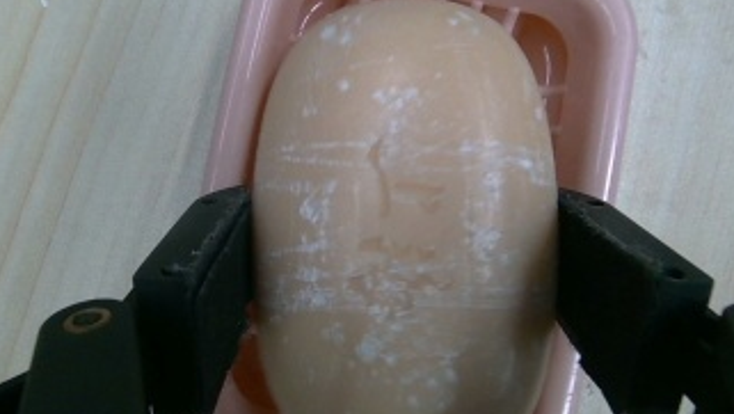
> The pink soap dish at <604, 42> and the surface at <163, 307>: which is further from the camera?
pink soap dish at <604, 42>
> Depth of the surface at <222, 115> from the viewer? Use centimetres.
10.7
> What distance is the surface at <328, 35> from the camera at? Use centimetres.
8.4
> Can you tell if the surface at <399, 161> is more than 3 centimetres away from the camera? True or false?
true
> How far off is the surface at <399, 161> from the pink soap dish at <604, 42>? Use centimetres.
6.1
